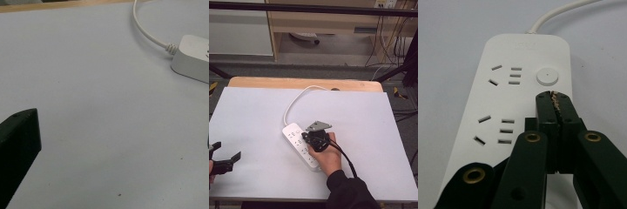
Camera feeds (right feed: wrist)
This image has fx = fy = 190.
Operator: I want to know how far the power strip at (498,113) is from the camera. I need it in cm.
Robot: 11.3cm
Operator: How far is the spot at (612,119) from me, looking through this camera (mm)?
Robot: 138mm
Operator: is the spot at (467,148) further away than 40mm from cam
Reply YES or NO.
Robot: YES
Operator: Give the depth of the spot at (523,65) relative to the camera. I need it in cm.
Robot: 13.4cm
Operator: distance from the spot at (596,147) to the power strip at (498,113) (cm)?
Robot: 6.4cm
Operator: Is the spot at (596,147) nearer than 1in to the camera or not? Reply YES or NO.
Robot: NO
